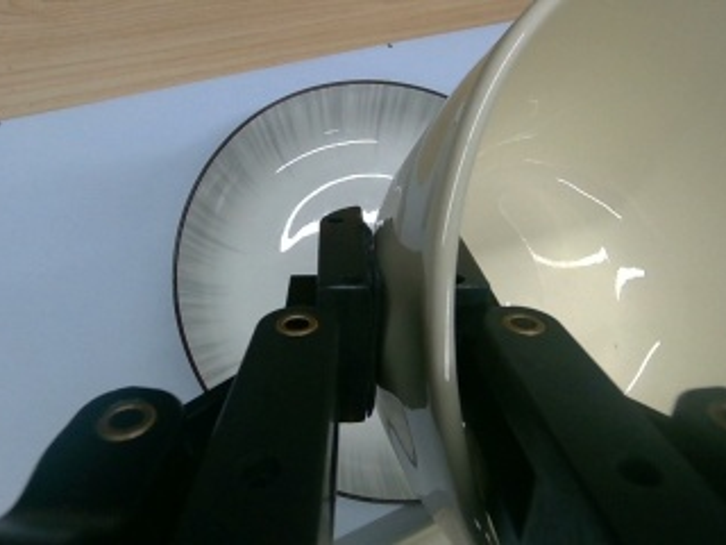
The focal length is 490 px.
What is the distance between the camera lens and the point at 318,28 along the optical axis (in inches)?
11.73

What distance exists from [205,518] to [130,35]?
11.56 inches

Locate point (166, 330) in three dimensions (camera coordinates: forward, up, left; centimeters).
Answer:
(21.1, -2.5, 8.5)

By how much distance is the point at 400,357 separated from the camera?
8.4 centimetres

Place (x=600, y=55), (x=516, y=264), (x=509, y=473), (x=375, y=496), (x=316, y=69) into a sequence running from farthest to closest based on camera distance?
1. (x=316, y=69)
2. (x=375, y=496)
3. (x=516, y=264)
4. (x=600, y=55)
5. (x=509, y=473)

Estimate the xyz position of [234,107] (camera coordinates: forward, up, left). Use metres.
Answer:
(0.249, 0.084, 0.065)

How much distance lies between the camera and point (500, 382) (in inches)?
2.66

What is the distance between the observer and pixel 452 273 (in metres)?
0.075

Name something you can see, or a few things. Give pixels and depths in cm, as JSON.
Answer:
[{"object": "bowl wall", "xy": [550, 228], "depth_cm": 14.1}]

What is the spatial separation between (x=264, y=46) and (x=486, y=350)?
0.267 metres

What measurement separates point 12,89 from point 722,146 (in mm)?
300

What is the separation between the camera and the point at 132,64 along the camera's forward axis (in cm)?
26.3

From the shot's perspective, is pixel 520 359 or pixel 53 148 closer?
pixel 520 359

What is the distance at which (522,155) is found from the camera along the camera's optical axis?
0.128m

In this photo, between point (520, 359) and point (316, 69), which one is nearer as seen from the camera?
point (520, 359)

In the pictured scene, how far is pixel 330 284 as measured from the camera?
3.29 inches

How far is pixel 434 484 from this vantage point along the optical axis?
0.083 metres
